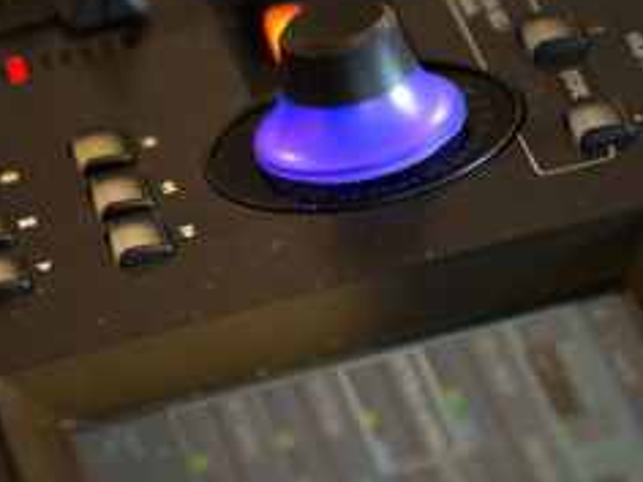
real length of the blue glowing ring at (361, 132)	4 cm
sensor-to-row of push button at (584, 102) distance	82 cm
